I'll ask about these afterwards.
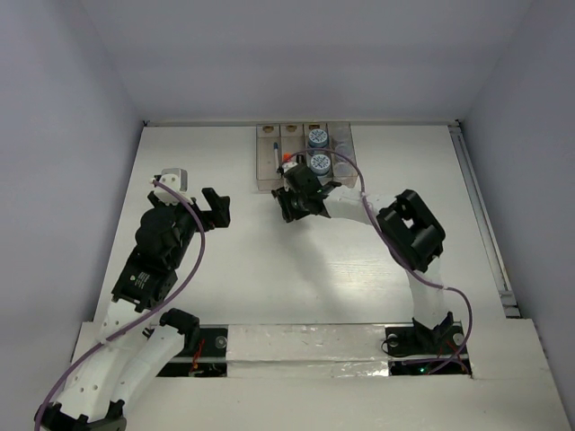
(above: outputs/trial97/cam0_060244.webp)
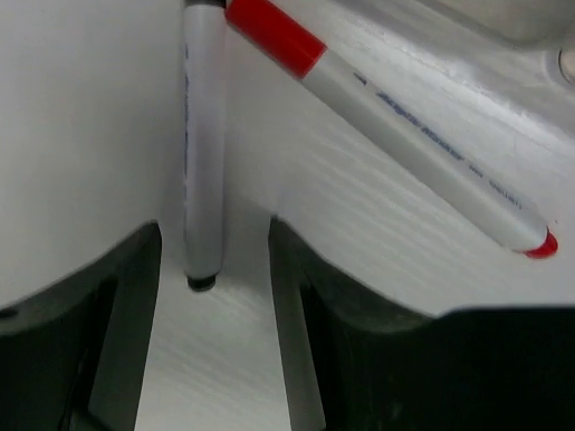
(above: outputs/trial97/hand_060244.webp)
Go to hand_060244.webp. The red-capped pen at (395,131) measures 0.5 inches across.
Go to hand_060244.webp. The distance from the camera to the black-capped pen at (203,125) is 5.6 inches.
